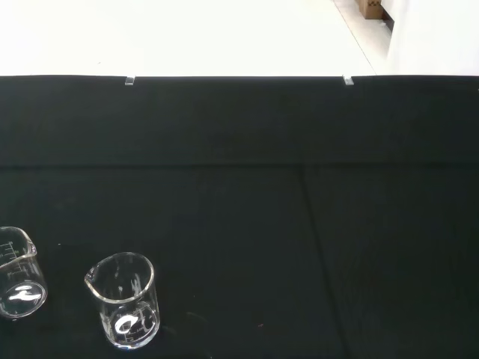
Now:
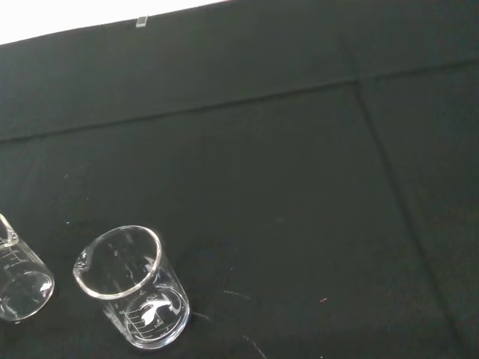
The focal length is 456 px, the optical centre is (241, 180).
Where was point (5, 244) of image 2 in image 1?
[24, 255]
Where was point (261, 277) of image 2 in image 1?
[216, 305]
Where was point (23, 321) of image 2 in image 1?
[19, 320]
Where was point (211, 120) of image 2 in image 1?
[185, 177]
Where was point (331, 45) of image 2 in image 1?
[284, 133]
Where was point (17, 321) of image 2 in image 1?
[14, 319]
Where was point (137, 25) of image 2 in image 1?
[126, 83]
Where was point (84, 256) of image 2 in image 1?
[92, 272]
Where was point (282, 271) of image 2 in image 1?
[232, 302]
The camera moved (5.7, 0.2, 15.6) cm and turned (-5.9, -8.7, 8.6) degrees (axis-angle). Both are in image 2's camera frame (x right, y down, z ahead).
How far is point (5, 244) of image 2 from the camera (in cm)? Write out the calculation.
Match in image 1: (24, 255)
Lens distortion: small
Without the rotation = (24, 255) rotated by (5.9, 8.7, -8.6) degrees = (115, 229)
Parallax in x = 115 − 5 = 110 px
Pixels from centre = 115 − 241 = -126 px
Depth = (focal length × move right − pixels from centre × move ahead) ÷ parallax = (456 × 5.7 − (-126) × 15.6) ÷ 110 = (2599.2 − (-1965.6)) ÷ 110 = 4564.8 ÷ 110 = 41.5 cm
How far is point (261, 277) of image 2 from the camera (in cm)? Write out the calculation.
Match in image 1: (216, 305)
Lens distortion: small
Without the rotation = (216, 305) rotated by (5.9, 8.7, -8.6) degrees = (300, 254)
Parallax in x = 300 − 261 = 39 px
Pixels from centre = 300 − 241 = 59 px
Depth = (focal length × move right − pixels from centre × move ahead) ÷ parallax = (456 × 5.7 − 59 × 15.6) ÷ 39 = (2599.2 − 920.4) ÷ 39 = 1678.8 ÷ 39 = 43.0 cm
